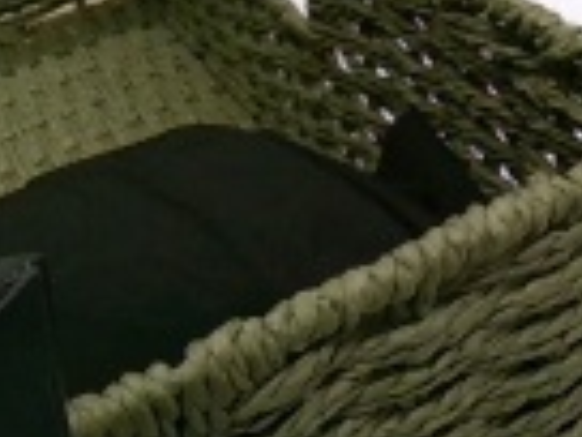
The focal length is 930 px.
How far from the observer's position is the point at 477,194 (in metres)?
0.205

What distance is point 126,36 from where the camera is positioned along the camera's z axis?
0.450 meters

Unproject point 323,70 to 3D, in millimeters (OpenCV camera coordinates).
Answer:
(11, -44, 283)

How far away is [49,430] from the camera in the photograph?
0.301 feet

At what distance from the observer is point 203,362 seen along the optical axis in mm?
121

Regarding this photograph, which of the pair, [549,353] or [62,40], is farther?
[62,40]

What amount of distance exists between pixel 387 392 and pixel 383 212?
7.2 centimetres

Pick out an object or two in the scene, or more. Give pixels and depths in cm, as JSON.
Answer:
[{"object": "garment", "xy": [169, 233], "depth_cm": 20.0}, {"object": "basket wall", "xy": [468, 396], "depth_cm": 14.5}]

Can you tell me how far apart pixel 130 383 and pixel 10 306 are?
0.038m

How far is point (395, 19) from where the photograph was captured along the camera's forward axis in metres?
0.221

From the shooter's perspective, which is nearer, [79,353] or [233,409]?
[233,409]

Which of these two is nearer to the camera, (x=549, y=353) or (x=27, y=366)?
(x=27, y=366)

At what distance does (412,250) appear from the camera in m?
0.127

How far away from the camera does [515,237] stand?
0.426 ft

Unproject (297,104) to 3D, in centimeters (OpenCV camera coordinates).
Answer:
(0.4, -3.8, 31.8)

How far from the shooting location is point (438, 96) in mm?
215

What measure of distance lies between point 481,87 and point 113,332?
89 millimetres

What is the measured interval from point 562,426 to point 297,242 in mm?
67
